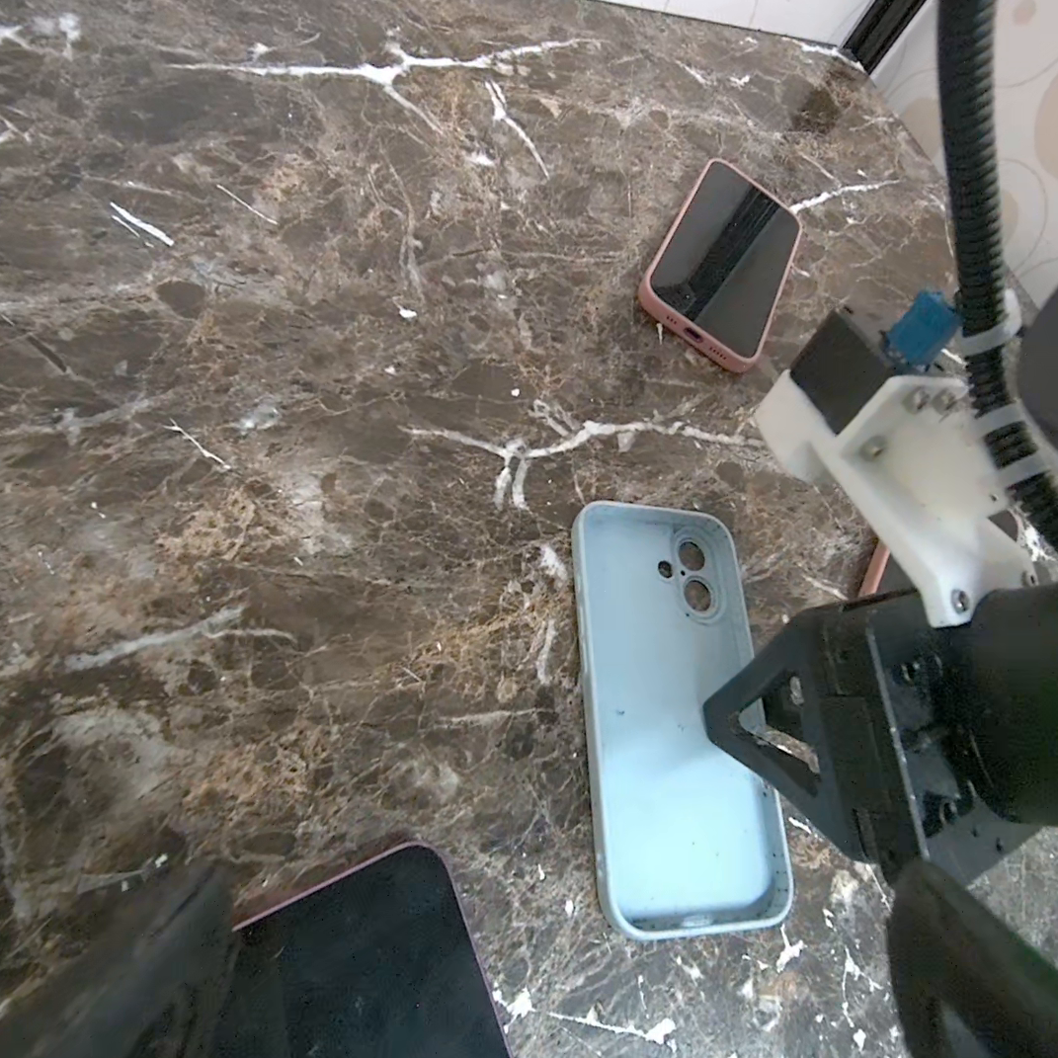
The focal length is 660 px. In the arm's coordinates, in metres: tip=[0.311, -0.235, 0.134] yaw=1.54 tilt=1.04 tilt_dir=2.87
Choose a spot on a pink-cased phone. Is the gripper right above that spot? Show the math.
Pink-cased phone: pixel (725, 264)
Where the gripper would land: (389, 926)
Error right in the image: about 0.151 m
Error up in the image: about 0.311 m
Image right, in the arm's axes = (cos(yaw), sin(yaw)) = (cos(1.54), sin(1.54)) = (0.031, 1.000)
Image up, in the arm's axes = (-sin(yaw), cos(yaw)) = (-1.000, 0.031)
Move = error right * image right + error up * image up = 0.151 * (0.031, 1.000) + 0.311 * (-1.000, 0.031) = (-0.306, 0.161) m
Target = tip + move = (0.311, -0.235) + (-0.306, 0.161) = (0.005, -0.074) m
Length of the move = sqrt((-0.306)^2 + 0.161^2) = 0.346 m
Lined up (within 0.02 m)? 0.346 >= 0.02, so no
